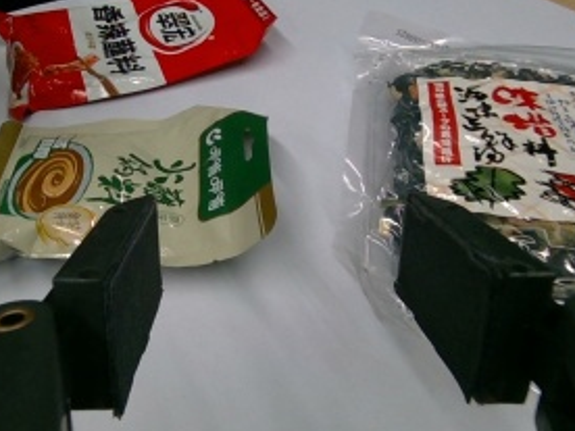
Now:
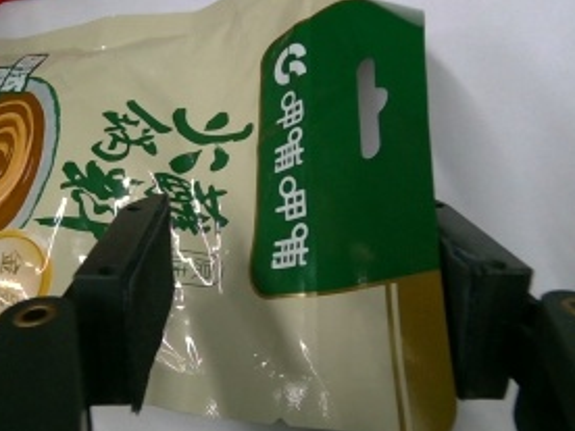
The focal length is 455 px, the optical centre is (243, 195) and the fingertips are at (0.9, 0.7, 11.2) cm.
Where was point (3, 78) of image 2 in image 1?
[51, 142]
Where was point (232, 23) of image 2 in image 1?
[182, 124]
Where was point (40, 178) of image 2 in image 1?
[84, 183]
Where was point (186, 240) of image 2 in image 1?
[164, 208]
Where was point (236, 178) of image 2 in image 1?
[187, 184]
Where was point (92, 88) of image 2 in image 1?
[109, 147]
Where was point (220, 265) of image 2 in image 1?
[182, 217]
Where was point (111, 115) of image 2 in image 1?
[121, 158]
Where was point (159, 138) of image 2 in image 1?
[147, 169]
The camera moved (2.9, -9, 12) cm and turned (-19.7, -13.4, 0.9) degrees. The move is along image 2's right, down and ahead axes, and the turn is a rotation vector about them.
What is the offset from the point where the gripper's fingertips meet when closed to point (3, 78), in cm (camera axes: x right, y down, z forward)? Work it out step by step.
Same point in image 1: (51, 142)
Lens distortion: small
With the camera's turn undone = (51, 142) rotated by (19.7, 13.4, -0.9) degrees = (153, -18)
Parallax in x = 153 − 3 = 150 px
Pixels from centre = 153 − 243 = -90 px
Depth = (focal length × move right − pixels from centre × move ahead) / parallax = (455 × 2.9 − (-90) × 12) / 150 = (1319.5 − (-1080)) / 150 = 2399.5 / 150 = 16.0 cm
Right of the camera = (x − centre x) × depth / focal length = (3 − 243) × 16.0 / 455 = -8.4 cm
Down from the camera = (y − centre y) × depth / focal length = (78 − 195) × 16.0 / 455 = -4.1 cm
From the fingertips = (right, down, depth) − fingertips = (-8.4, -4.1, 16.0) − (0.9, 0.7, 11.2) = (-9.3, -4.8, 4.8) cm
If I closed now, would that point be between the fingertips? no
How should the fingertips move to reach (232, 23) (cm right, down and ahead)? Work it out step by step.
Same point in image 1: (182, 124)
Lens distortion: small
With the camera's turn undone = (182, 124) rotated by (19.7, 13.4, -0.9) degrees = (287, -52)
Parallax in y = -52 − 23 = -75 px
Pixels from centre = -52 − 195 = -247 px
Depth = (focal length × move down − pixels from centre × move ahead) / parallax = (455 × (-9) − (-247) × 12) / (-75) = (-4095 − (-2964)) / (-75) = -1131 / (-75) = 15.1 cm
Right of the camera = (x − centre x) × depth / focal length = (232 − 243) × 15.1 / 455 = -0.4 cm
Down from the camera = (y − centre y) × depth / focal length = (23 − 195) × 15.1 / 455 = -5.7 cm
From the fingertips = (right, down, depth) − fingertips = (-0.4, -5.7, 15.1) − (0.9, 0.7, 11.2) = (-1.3, -6.4, 3.9) cm
If I closed now, would that point be between the fingertips? no
